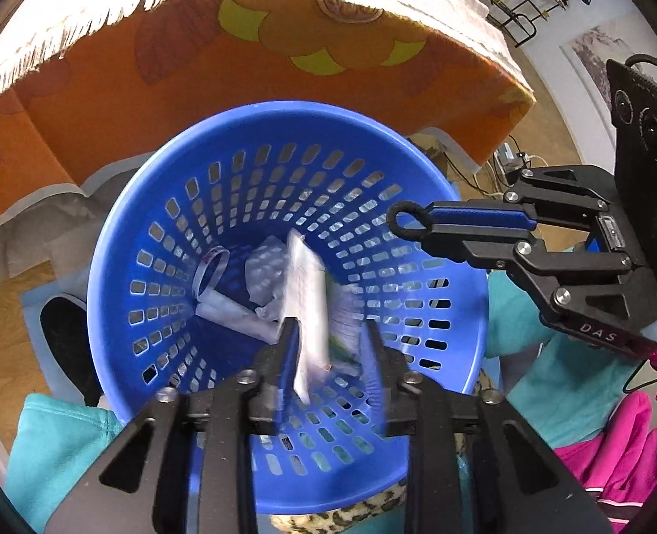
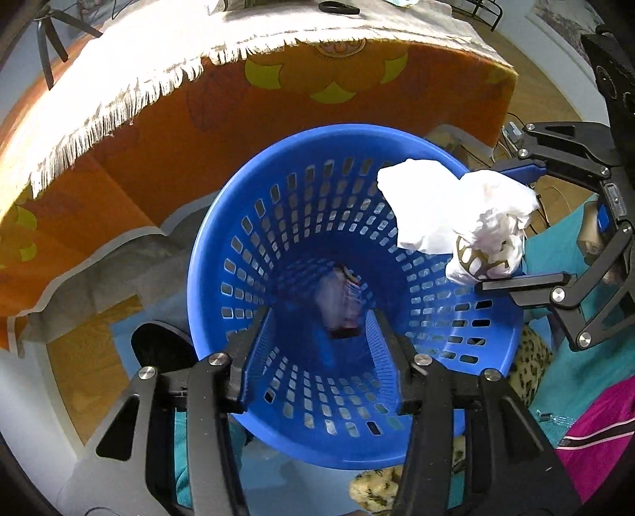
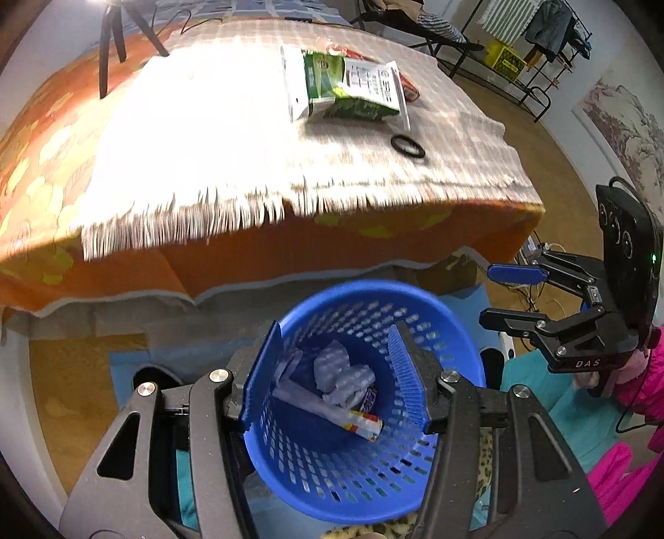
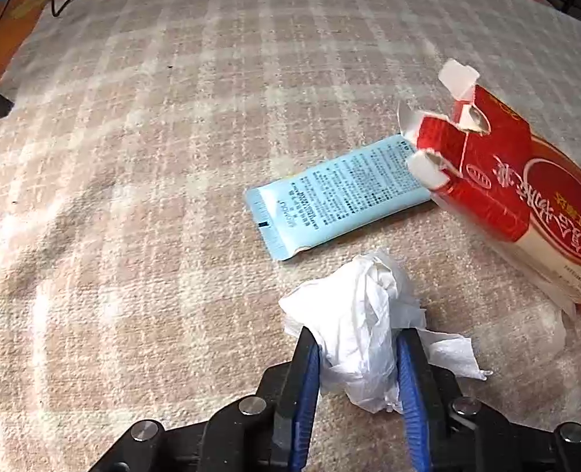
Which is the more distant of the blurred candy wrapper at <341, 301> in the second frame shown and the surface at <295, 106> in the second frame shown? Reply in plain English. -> Of the blurred candy wrapper at <341, 301> in the second frame shown and the surface at <295, 106> in the second frame shown, the one with the larger depth is the blurred candy wrapper at <341, 301> in the second frame shown.
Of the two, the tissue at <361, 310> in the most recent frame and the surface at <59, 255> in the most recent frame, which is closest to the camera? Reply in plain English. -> The tissue at <361, 310> in the most recent frame and the surface at <59, 255> in the most recent frame differ in depth, and the closer of them is the tissue at <361, 310> in the most recent frame.
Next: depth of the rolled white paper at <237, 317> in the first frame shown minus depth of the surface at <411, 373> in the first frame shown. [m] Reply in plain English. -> The extra depth of the rolled white paper at <237, 317> in the first frame shown over the surface at <411, 373> in the first frame shown is 0.237 m.
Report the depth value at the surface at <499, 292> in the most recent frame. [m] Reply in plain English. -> Measured from the camera, the surface at <499, 292> in the most recent frame is 0.144 m away.
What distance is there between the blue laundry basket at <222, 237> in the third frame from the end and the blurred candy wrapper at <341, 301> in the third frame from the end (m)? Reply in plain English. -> The real-world distance between the blue laundry basket at <222, 237> in the third frame from the end and the blurred candy wrapper at <341, 301> in the third frame from the end is approximately 0.241 m.
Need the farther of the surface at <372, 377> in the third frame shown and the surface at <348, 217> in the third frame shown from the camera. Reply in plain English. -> Of the pair the surface at <372, 377> in the third frame shown and the surface at <348, 217> in the third frame shown, the one farther out is the surface at <372, 377> in the third frame shown.
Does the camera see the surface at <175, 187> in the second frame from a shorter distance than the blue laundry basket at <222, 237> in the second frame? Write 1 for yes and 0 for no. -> 0
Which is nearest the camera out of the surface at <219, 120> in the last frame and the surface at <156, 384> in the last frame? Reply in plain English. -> Between the surface at <219, 120> in the last frame and the surface at <156, 384> in the last frame, the one more in the foreground is the surface at <156, 384> in the last frame.
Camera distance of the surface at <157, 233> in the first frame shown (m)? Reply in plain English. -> Measured from the camera, the surface at <157, 233> in the first frame shown is 0.137 m away.
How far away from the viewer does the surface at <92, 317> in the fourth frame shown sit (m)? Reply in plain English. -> The camera sees the surface at <92, 317> in the fourth frame shown at a depth of 0.133 m.
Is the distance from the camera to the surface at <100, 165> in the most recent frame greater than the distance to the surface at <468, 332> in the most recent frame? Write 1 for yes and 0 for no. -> 1
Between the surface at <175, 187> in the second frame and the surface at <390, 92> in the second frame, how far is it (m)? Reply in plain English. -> The 3D distance between the surface at <390, 92> in the second frame and the surface at <175, 187> in the second frame comes to 0.262 m.
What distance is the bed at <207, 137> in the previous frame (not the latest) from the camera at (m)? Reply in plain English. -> The bed at <207, 137> in the previous frame (not the latest) lies at roughly 0.196 m from the camera.
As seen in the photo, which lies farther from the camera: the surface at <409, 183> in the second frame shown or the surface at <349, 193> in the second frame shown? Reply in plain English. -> When the surface at <409, 183> in the second frame shown and the surface at <349, 193> in the second frame shown are compared by camera distance, the farther is the surface at <349, 193> in the second frame shown.
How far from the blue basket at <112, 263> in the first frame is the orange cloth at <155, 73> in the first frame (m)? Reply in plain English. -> distance from the orange cloth at <155, 73> in the first frame to the blue basket at <112, 263> in the first frame is roughly 0.127 m
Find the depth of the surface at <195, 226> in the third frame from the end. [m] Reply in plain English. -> The distance from the camera to the surface at <195, 226> in the third frame from the end is 0.375 m.
